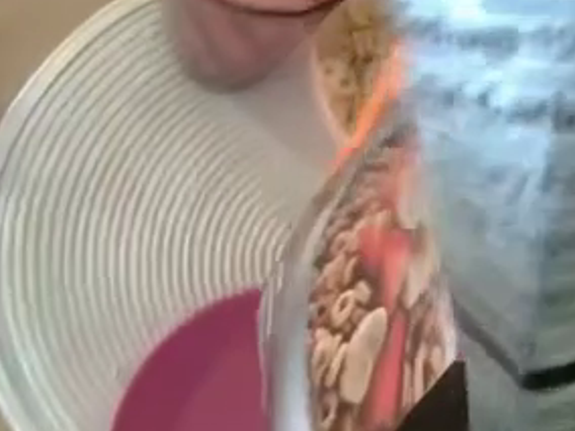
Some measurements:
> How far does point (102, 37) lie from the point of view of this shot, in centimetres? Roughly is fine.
39 cm
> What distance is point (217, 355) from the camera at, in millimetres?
381 mm
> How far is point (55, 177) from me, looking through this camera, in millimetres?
384 mm
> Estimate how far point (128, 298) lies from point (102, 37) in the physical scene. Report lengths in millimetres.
143 mm
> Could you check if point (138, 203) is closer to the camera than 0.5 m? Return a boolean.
True
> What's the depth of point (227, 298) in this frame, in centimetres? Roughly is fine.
37 cm
